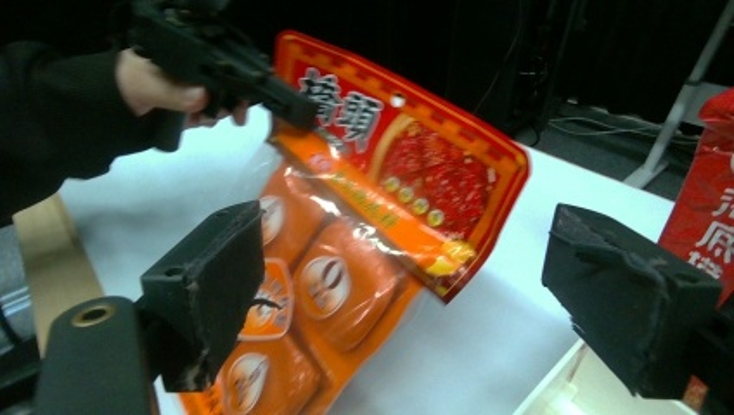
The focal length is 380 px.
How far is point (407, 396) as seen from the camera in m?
0.254

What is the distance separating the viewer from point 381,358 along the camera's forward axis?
0.277 m

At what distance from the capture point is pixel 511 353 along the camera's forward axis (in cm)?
27.6

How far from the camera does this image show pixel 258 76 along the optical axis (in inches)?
9.85

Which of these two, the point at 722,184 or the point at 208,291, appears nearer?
the point at 208,291

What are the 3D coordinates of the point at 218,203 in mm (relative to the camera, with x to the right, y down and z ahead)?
(-169, -4, 431)

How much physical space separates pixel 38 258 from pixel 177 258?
44.4 cm

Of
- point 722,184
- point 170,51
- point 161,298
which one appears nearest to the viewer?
point 161,298

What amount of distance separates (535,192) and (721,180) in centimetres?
24.7

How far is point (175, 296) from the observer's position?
62 millimetres

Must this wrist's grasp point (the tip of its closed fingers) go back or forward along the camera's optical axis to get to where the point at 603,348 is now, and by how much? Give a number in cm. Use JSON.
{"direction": "back", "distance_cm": 3.7}

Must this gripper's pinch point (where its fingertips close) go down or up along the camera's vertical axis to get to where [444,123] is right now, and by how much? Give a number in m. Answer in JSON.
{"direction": "up", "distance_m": 0.052}

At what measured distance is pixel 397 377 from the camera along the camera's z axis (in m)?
0.264

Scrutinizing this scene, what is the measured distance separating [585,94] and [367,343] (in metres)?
2.306

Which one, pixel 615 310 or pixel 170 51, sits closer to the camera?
pixel 615 310

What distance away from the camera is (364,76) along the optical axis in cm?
23.1

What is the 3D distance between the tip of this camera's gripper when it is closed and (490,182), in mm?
104

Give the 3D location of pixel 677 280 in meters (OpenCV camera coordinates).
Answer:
(0.050, 0.012, 0.060)

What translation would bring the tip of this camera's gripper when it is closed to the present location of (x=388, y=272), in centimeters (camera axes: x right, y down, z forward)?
(0.4, 3.0, 9.6)

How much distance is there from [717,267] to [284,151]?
25.5 centimetres

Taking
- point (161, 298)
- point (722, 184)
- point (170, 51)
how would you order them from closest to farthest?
1. point (161, 298)
2. point (722, 184)
3. point (170, 51)

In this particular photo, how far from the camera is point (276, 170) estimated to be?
255mm

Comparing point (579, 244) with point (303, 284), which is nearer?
point (579, 244)

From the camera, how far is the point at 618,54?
185.1 centimetres

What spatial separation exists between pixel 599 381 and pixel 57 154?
0.405m

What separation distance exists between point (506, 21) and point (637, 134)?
0.966 m

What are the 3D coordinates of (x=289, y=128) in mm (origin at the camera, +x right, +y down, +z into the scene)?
(-53, -55, 264)
